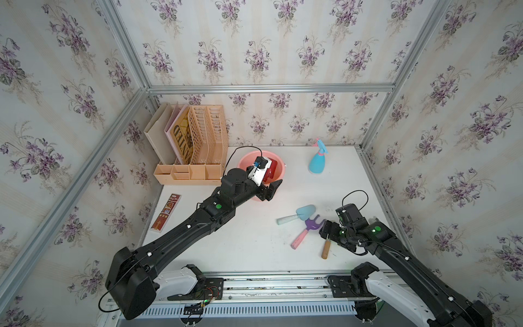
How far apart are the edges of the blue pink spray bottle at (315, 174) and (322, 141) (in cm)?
20.5
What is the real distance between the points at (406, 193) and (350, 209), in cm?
52.3
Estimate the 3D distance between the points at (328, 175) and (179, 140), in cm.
80.1
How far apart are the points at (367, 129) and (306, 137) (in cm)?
36.2
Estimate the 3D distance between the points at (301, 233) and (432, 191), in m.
0.564
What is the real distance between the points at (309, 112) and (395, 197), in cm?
62.9
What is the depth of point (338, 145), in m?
1.273
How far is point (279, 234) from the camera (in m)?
0.888
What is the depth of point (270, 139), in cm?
123.3
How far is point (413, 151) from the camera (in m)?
0.912
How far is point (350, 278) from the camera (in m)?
0.681
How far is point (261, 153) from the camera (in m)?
0.610
